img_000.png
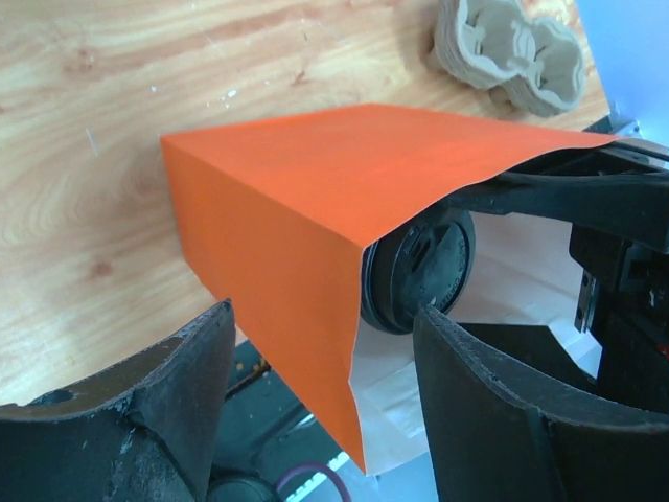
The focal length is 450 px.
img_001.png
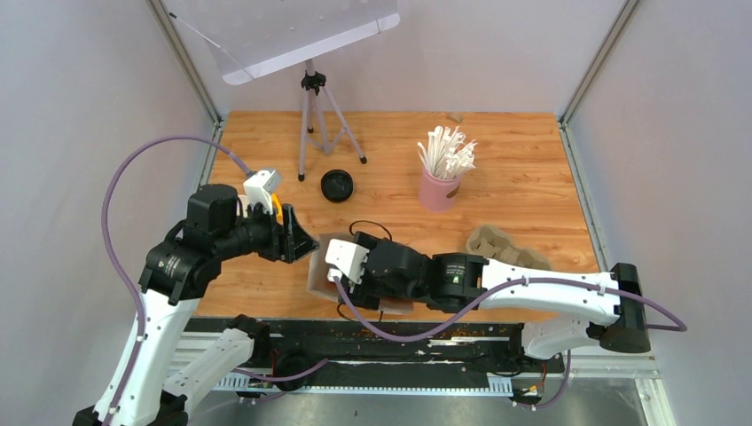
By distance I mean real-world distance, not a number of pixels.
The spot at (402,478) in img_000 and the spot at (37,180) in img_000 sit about 45.5 centimeters from each other.
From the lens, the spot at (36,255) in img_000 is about 34.3 centimeters away.
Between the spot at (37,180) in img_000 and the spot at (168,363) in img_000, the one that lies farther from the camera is the spot at (37,180) in img_000.
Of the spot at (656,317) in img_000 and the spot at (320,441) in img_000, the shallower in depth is the spot at (656,317) in img_000.
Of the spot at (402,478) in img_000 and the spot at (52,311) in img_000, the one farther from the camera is the spot at (402,478) in img_000.
